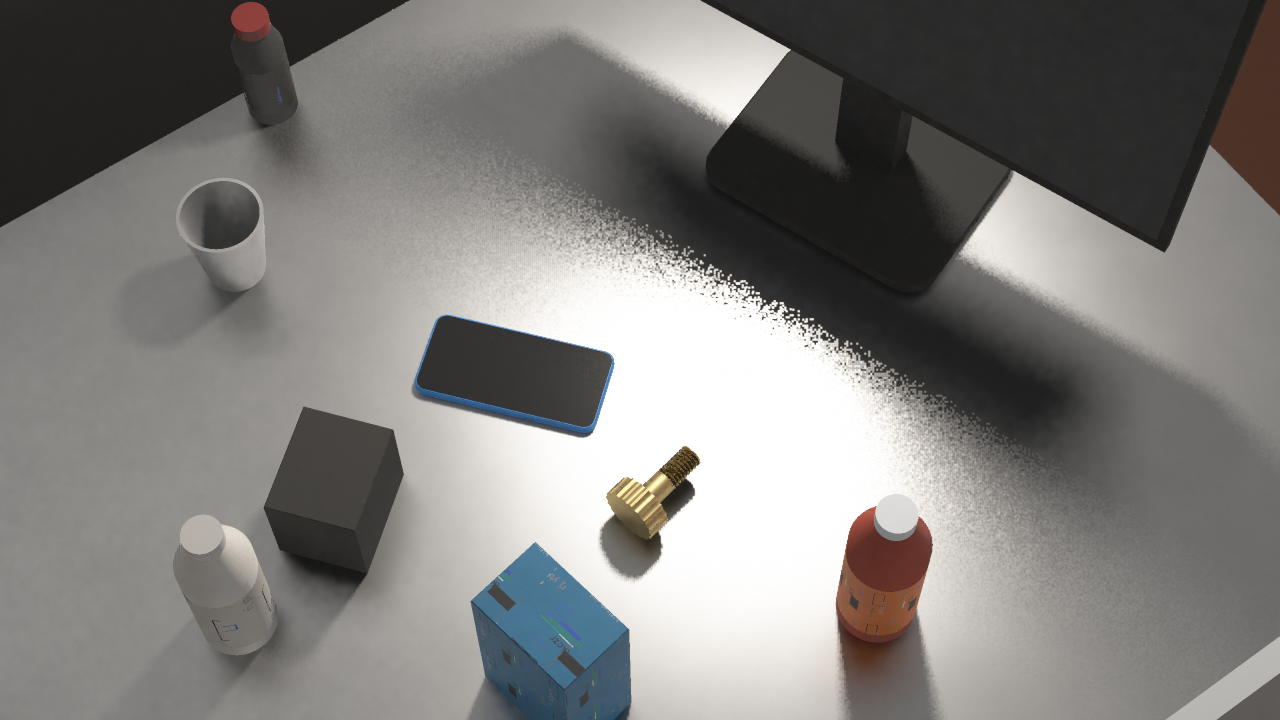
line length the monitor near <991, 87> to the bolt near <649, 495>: 0.40 meters
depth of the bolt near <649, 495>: 1.70 meters
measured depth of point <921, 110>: 1.76 meters
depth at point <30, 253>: 1.85 meters
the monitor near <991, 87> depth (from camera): 1.68 meters
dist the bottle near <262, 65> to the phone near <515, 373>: 0.33 meters
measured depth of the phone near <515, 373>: 1.79 meters
